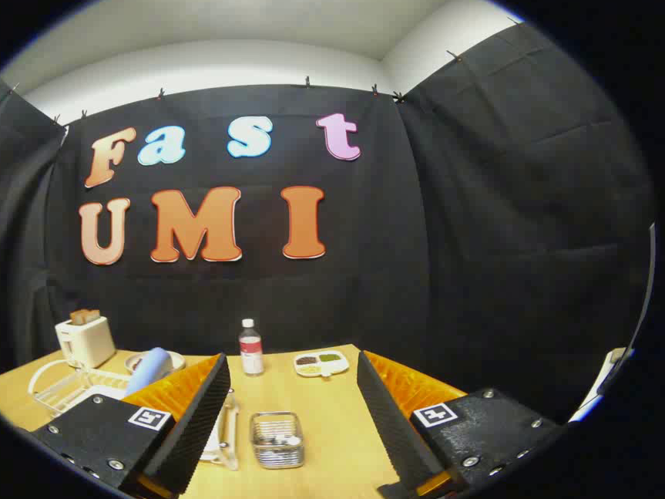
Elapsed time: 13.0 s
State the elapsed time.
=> The elapsed time is 13.0 s.
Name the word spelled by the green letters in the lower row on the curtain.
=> The letters are orange, not green; they spell UMI.
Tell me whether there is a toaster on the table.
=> Yes, there is.
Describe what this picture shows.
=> A two-fingered gripper reaches over a wooden table holding kitchen items, with large colorful letters on a black curtain behind it.
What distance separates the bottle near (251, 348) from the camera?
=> about 22.7 in
